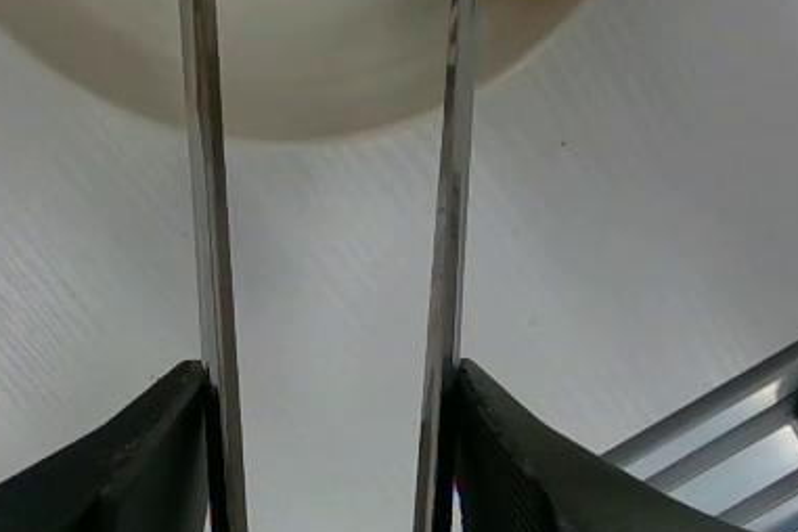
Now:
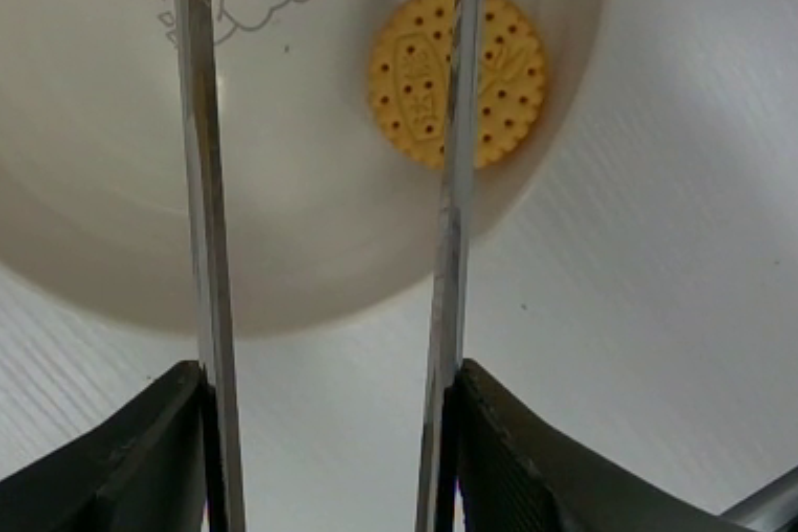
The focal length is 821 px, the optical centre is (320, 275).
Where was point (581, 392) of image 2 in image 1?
[613, 241]
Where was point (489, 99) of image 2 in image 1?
out of view
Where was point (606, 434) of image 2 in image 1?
[633, 287]
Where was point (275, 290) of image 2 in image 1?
[311, 101]
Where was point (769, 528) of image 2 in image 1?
[782, 394]
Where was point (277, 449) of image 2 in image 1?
[294, 287]
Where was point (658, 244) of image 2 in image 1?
[707, 84]
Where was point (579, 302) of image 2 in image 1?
[620, 143]
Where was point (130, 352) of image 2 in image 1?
[145, 171]
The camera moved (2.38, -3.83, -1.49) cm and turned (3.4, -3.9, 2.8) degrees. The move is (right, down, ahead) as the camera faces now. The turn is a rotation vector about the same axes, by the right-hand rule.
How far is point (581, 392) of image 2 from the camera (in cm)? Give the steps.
Match in image 1: (613, 241)
Lens distortion: small
Corrected for the turn = (613, 241) rotated by (-3.4, 3.9, -2.8) degrees = (676, 273)
Disparity in y = 273 - 392 = -119 px
Pixels from centre = 273 - 275 = -2 px
Depth = (focal length · move down - pixels from centre · move ahead) / disparity = (821 · (-3.83) - (-2) · (-1.49)) / (-119) = (-3144.43 - 2.98) / (-119) = -3147.41 / (-119) = 26.4 cm
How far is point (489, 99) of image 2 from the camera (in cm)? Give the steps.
Match in image 1: out of view, so can't triangulate
Depth by eye ≈ 21.2 cm
